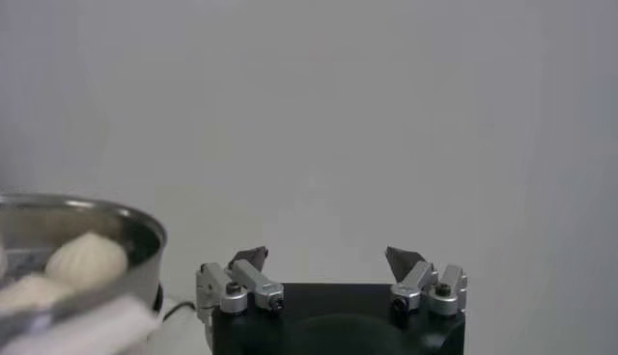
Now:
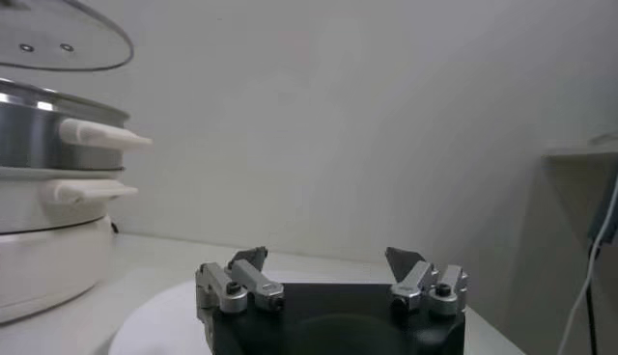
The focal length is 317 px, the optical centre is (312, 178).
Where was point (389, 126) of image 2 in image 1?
[585, 236]
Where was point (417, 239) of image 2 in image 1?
out of view
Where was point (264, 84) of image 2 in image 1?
[371, 153]
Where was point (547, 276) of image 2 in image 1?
out of view
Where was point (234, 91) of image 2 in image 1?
[330, 161]
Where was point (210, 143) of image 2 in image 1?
[297, 226]
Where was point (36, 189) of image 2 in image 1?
out of view
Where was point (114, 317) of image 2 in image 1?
out of view
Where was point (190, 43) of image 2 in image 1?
[280, 97]
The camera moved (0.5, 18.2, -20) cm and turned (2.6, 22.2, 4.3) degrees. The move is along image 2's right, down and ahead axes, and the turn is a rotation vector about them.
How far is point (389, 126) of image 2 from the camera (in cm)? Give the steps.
Same point in image 1: (585, 236)
Lens distortion: small
Without the rotation = (585, 236) rotated by (-2.6, -22.2, -4.3) degrees = (423, 225)
Shift in y = 225 - 126 = 99 px
Pixels from centre = 225 - 178 = 47 px
Depth = (focal length × move down - pixels from centre × move ahead) / shift = (317 × 18.2 - 47 × (-20)) / 99 = (5769.4 - (-940)) / 99 = 6709.4 / 99 = 67.8 cm
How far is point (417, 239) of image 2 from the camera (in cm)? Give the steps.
Same point in image 1: out of view, so can't triangulate
Estimated depth ≈ 69.9 cm
